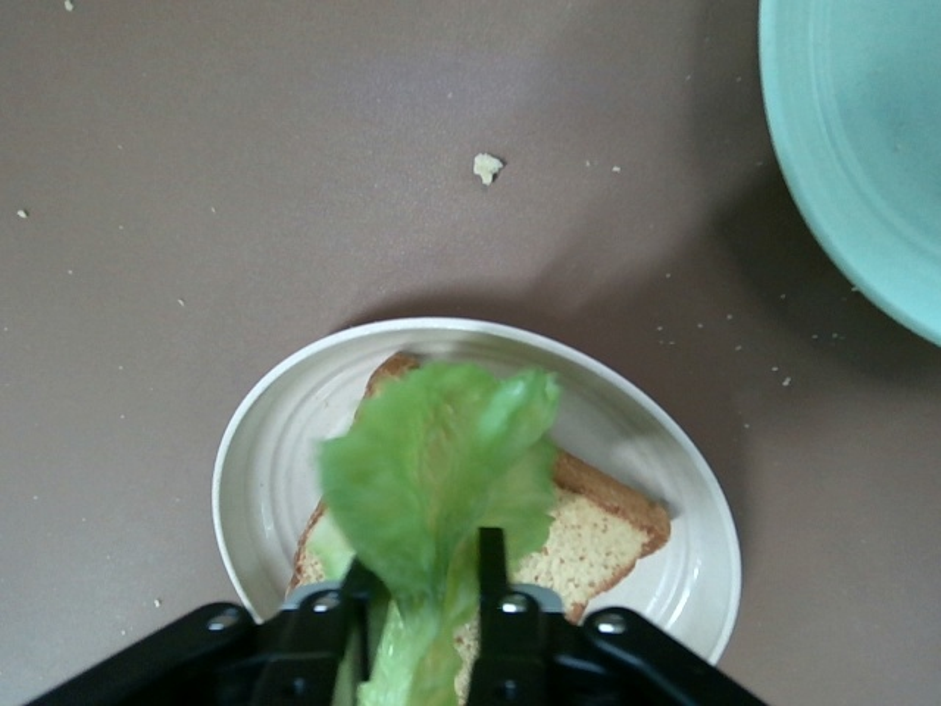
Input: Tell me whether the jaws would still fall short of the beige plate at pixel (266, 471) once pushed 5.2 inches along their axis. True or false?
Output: False.
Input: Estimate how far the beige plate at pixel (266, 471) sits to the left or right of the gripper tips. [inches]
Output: Left: 2.9 inches.
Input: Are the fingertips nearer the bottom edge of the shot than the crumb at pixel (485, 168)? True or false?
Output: True.
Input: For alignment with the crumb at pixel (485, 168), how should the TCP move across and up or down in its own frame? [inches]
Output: Right: 0.6 inches / up: 4.6 inches.
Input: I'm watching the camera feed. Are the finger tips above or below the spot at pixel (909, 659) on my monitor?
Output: Above.
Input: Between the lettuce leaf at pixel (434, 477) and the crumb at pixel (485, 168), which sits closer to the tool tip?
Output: The lettuce leaf.
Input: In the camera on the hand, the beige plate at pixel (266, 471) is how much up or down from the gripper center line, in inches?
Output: Up: 0.2 inches.
